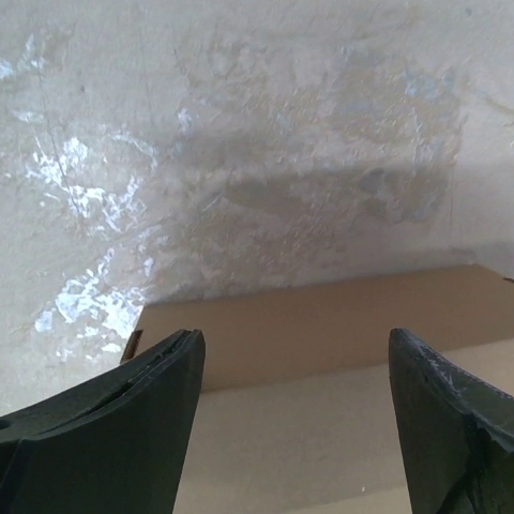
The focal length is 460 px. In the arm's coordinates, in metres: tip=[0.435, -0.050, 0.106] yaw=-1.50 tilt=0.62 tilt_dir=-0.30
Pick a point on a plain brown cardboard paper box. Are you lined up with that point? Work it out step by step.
Plain brown cardboard paper box: pixel (293, 444)
Where the gripper would land if it went straight down: (257, 266)
Gap right in the picture ≈ -0.001 m
Gap up in the picture ≈ -0.038 m
Picture right, in the arm's axes = (cos(yaw), sin(yaw)) = (cos(-1.50), sin(-1.50)) = (0.071, -0.997)
Picture up, in the arm's axes = (-sin(yaw), cos(yaw)) = (0.997, 0.071)
Move = gap right * picture right + gap up * picture up = -0.001 * (0.071, -0.997) + (-0.038) * (0.997, 0.071) = (-0.038, -0.002) m
Goal = tip + move = (0.435, -0.050) + (-0.038, -0.002) = (0.397, -0.052) m
Length of the move = sqrt((-0.038)^2 + (-0.002)^2) = 0.038 m
Lined up (within 0.02 m)? 0.038 >= 0.02, so no
